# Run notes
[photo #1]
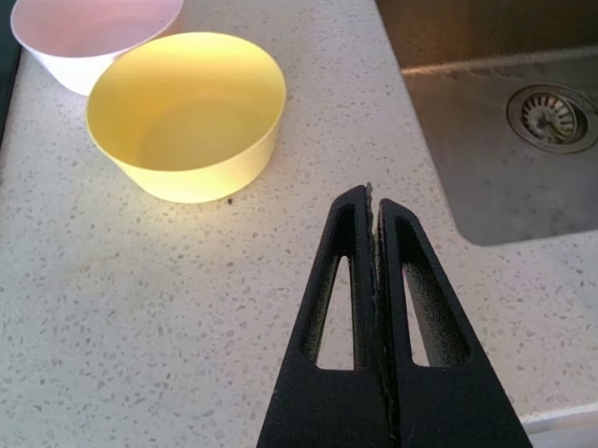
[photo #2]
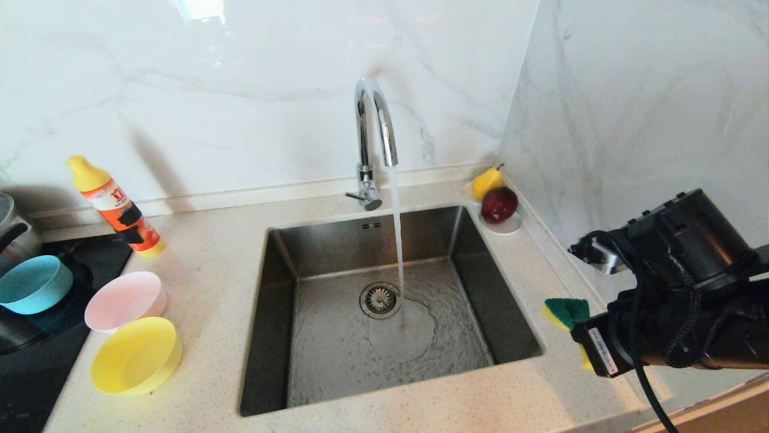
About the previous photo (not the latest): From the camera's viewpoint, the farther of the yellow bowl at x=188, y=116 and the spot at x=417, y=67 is the spot at x=417, y=67.
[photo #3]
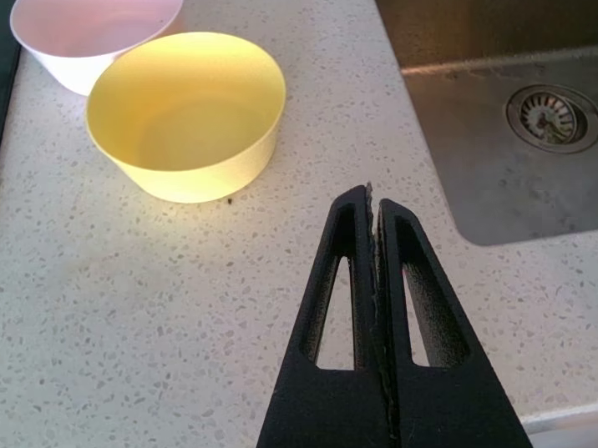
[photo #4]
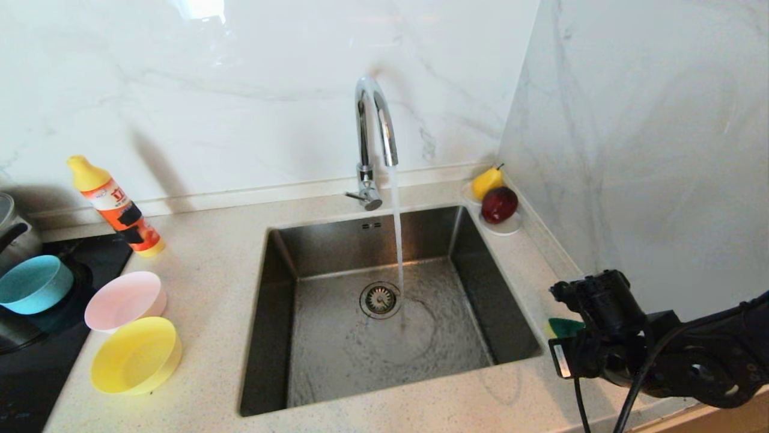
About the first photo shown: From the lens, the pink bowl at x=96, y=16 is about 42.6cm away.
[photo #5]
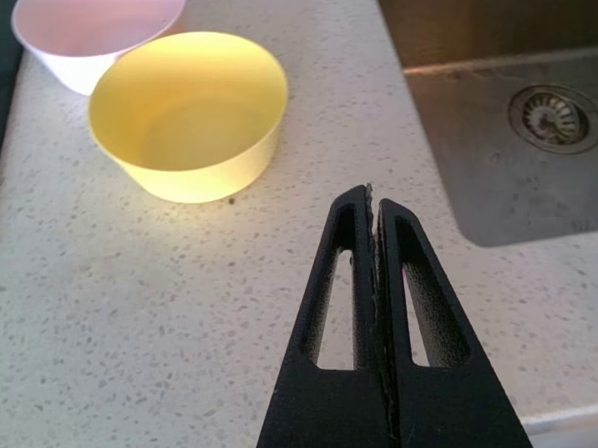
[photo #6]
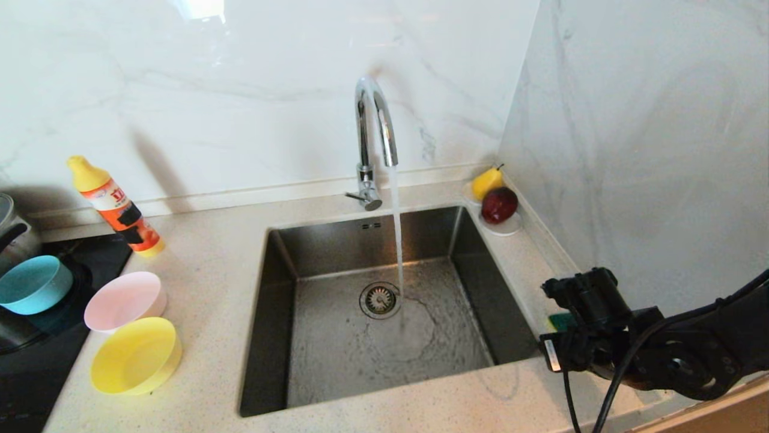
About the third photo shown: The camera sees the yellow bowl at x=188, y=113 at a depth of 38.3cm.
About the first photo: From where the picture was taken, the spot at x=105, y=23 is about 42.7cm away.
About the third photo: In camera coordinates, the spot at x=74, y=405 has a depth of 28.6cm.
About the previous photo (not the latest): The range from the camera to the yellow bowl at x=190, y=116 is 38.1cm.
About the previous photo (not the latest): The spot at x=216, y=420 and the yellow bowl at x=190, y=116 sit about 20.6cm from each other.
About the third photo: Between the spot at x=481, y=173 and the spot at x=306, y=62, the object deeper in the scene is the spot at x=481, y=173.
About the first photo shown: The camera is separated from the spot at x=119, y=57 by 35.7cm.
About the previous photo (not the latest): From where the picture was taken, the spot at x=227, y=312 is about 30.9cm away.
